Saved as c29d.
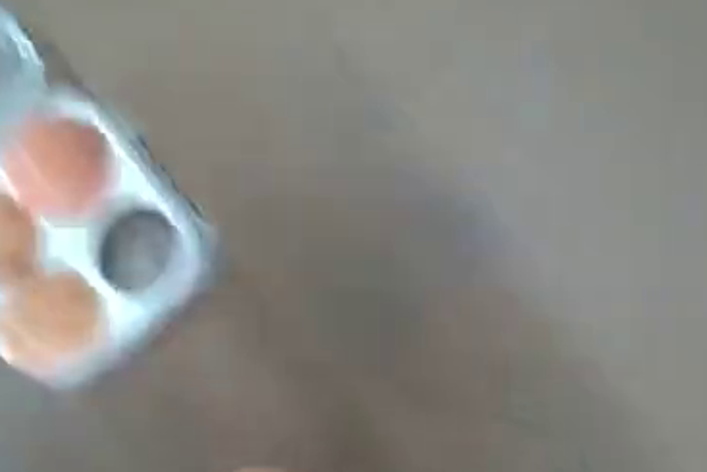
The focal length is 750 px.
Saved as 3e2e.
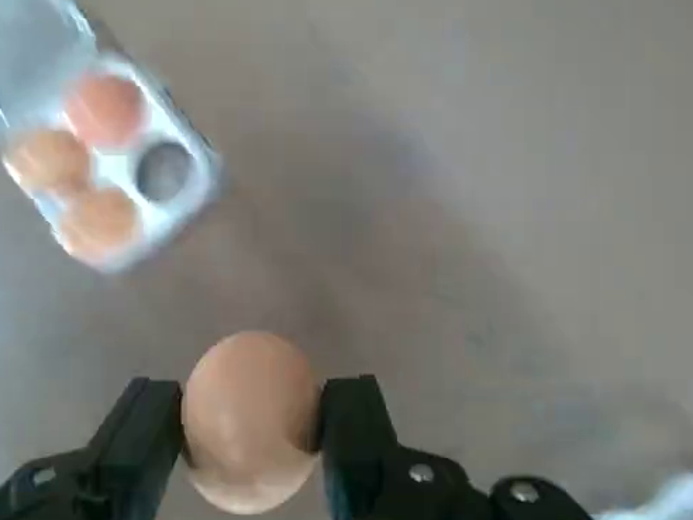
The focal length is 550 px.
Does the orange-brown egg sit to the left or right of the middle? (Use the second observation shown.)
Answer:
left
